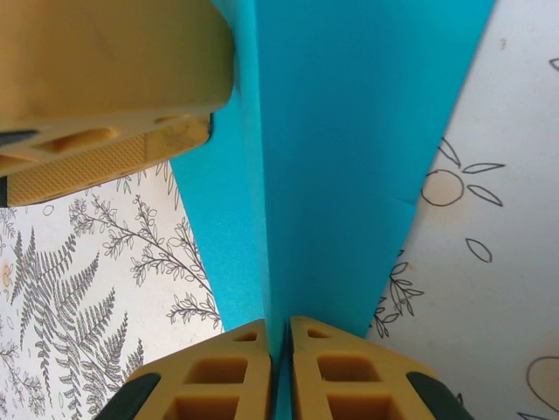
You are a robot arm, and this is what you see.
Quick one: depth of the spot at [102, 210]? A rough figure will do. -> 148 millimeters.
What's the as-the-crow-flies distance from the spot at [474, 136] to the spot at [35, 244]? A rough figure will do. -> 214 millimeters.
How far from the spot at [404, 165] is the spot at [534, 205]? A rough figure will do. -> 25 millimeters.
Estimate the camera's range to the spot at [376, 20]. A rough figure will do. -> 67 millimeters.
